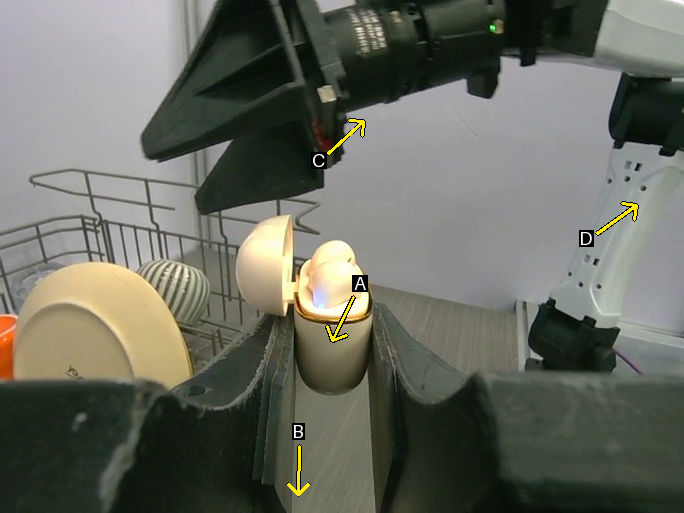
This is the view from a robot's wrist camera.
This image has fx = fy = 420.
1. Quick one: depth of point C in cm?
80.0
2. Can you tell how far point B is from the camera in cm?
41.1
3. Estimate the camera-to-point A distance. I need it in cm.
11.2
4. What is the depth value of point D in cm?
42.3
